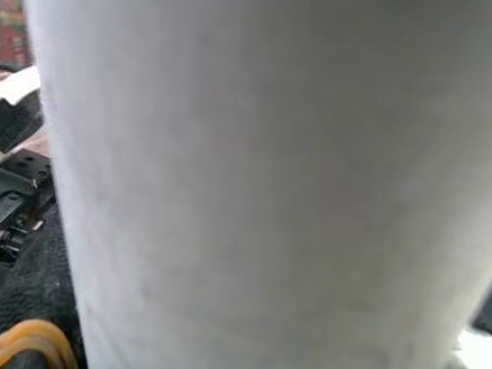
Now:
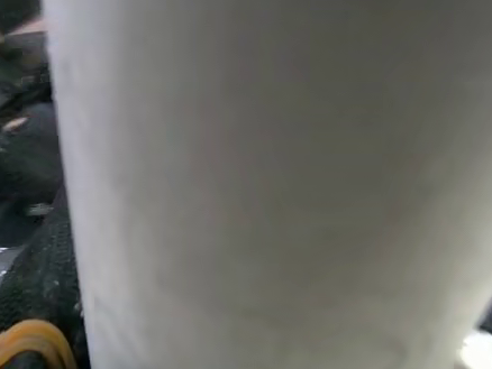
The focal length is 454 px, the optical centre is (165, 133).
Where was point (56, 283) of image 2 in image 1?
on the gripper
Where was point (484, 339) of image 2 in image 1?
on the gripper
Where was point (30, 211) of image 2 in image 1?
hidden
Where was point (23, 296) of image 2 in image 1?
on the gripper
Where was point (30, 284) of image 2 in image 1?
on the gripper
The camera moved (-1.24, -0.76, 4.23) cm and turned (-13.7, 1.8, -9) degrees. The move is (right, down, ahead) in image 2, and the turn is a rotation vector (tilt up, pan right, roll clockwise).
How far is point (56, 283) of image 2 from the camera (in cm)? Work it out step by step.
Same point in image 1: it moves with the camera, so can't triangulate
Depth by eye ≈ 6.8 cm
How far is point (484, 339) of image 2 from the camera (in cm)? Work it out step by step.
Same point in image 1: it moves with the camera, so can't triangulate
Depth by eye ≈ 6.5 cm
